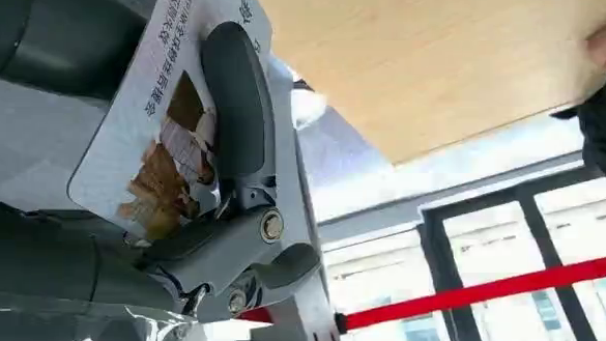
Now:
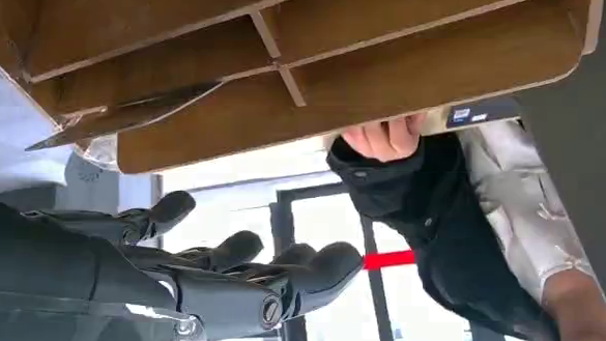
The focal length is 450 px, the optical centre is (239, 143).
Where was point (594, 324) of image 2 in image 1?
out of view
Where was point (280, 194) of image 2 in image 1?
[427, 213]
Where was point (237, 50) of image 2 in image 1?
out of view
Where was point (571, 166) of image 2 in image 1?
out of view
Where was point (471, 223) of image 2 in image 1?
out of view
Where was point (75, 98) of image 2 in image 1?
out of view
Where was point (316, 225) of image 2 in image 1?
[477, 244]
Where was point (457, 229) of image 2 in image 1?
out of view
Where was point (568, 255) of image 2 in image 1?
out of view
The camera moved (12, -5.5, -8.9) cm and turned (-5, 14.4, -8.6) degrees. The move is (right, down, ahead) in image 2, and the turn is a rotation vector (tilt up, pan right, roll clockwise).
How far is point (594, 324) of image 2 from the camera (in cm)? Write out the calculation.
Same point in image 1: out of view, so can't triangulate
Estimated depth ≈ 59.1 cm
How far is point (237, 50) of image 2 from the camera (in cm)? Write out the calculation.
Same point in image 1: out of view, so can't triangulate
Estimated depth ≈ 17.4 cm
